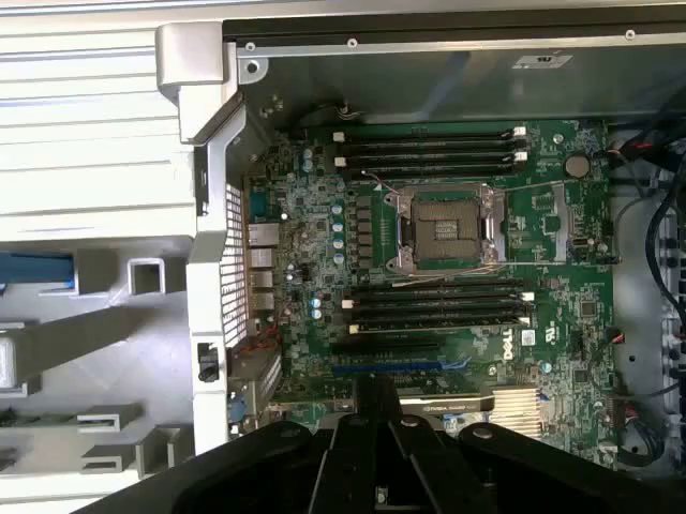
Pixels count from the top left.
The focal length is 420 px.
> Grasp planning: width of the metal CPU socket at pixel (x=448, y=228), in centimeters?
8.4
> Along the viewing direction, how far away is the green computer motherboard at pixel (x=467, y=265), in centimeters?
35.8
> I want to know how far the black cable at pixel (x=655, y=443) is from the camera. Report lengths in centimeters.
35.4
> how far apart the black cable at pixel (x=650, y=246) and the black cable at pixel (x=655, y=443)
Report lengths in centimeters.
17.1
